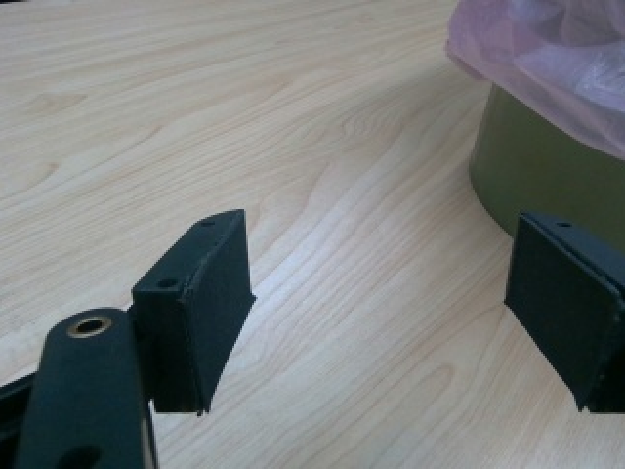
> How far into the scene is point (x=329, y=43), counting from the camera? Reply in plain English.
Point (x=329, y=43) lies at roughly 40.0 centimeters from the camera.
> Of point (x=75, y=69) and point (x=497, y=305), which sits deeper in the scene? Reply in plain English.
Ranking point (x=75, y=69) and point (x=497, y=305) by depth, the farther comes out as point (x=75, y=69).
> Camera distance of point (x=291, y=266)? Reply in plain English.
Looking through the camera, point (x=291, y=266) is about 21.0 centimeters away.
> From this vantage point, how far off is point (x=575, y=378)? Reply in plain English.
Point (x=575, y=378) sits 7.7 centimeters from the camera.
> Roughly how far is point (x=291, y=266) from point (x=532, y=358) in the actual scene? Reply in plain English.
The estimated distance from point (x=532, y=358) to point (x=291, y=266) is 11.9 centimeters.
